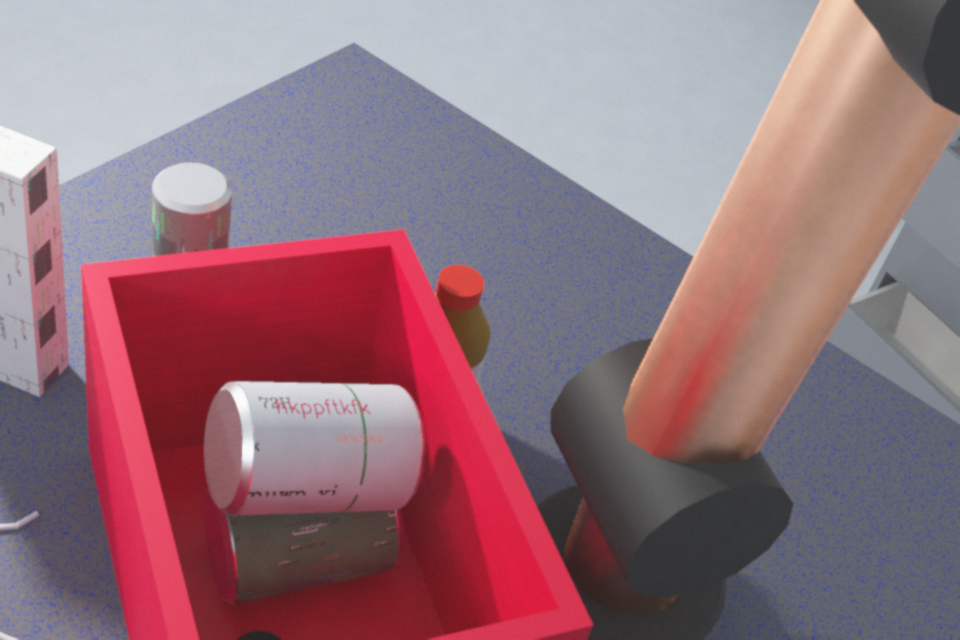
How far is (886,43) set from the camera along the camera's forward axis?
54.6 cm

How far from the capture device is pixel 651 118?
112.18 inches

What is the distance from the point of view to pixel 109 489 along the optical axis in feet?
2.55

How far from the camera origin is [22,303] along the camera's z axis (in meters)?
0.84

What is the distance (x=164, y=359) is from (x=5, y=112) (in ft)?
6.03

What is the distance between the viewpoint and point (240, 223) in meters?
1.07

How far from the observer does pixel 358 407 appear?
0.74 metres

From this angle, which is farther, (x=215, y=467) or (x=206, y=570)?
(x=206, y=570)

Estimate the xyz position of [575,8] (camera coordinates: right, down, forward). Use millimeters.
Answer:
(229, -746, 3126)

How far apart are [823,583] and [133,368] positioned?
0.49m

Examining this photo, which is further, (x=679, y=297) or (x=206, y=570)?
(x=206, y=570)

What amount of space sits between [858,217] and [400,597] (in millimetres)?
395

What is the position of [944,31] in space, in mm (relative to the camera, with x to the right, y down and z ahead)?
(180, -112, 505)

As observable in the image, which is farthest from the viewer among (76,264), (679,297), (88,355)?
(76,264)

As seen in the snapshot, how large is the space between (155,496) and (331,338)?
0.23 metres

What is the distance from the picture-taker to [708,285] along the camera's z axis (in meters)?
0.66

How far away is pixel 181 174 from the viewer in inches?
35.01

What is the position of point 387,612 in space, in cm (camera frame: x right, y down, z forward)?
(-5.9, 18.5, 82.6)

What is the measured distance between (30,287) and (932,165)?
1.792 feet

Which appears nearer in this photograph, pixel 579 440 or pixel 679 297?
pixel 679 297

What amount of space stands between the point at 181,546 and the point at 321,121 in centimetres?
48.0

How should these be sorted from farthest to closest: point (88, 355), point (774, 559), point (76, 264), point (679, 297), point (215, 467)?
point (76, 264) → point (774, 559) → point (88, 355) → point (215, 467) → point (679, 297)

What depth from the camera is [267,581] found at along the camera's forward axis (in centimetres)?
77.6
